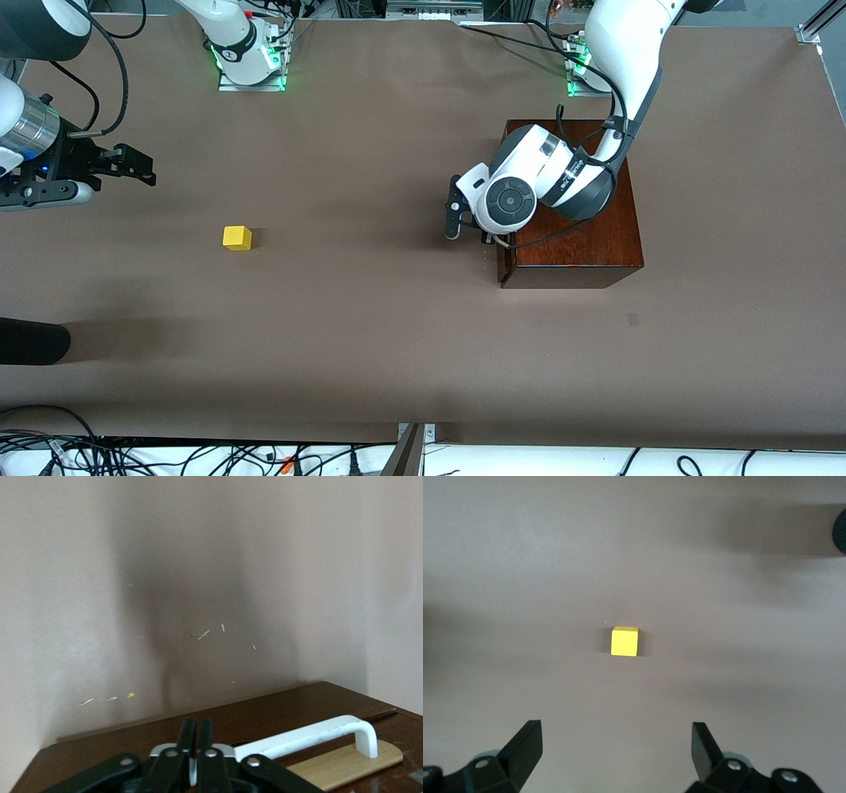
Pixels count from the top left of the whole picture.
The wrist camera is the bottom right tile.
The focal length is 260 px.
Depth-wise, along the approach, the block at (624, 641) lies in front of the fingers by 12.9 in.
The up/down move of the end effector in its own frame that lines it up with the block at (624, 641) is 0.4 in up.
